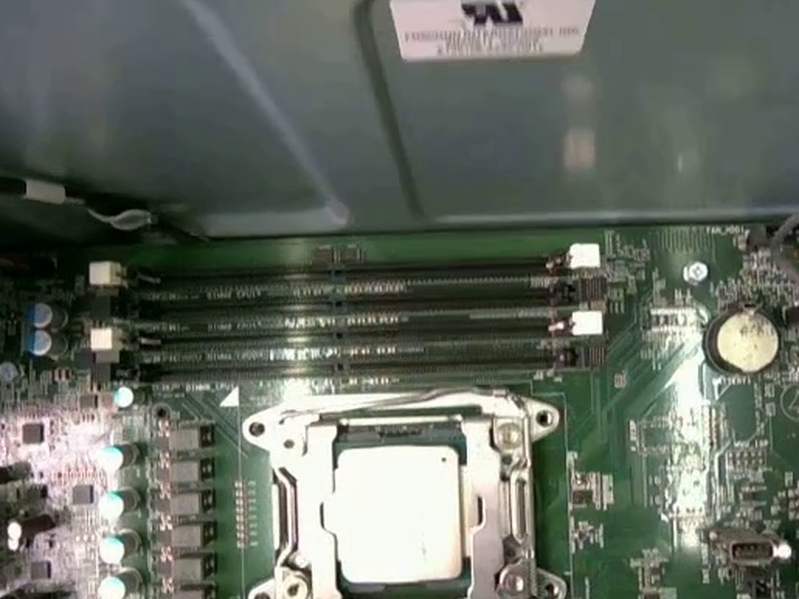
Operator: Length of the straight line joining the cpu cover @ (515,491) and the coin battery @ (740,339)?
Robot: The distance is about 87 millimetres.
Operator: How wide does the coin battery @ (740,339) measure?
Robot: 24 millimetres wide.
